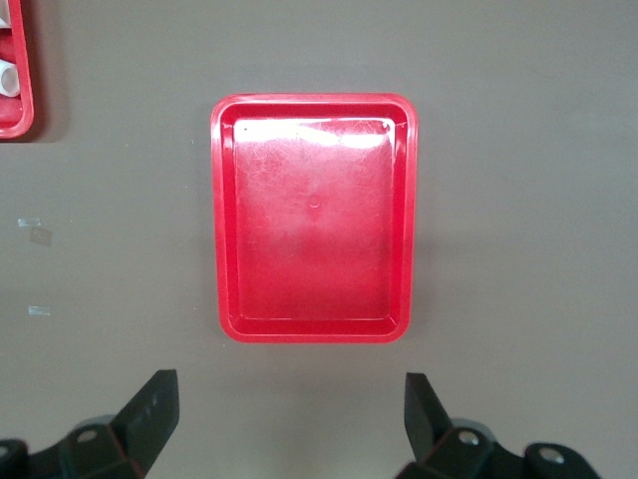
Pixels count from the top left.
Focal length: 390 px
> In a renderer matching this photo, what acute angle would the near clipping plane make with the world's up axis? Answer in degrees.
80 degrees
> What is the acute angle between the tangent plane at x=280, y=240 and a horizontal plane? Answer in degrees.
0 degrees
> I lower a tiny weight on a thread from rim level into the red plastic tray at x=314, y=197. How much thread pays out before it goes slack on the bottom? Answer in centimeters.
3.0 cm
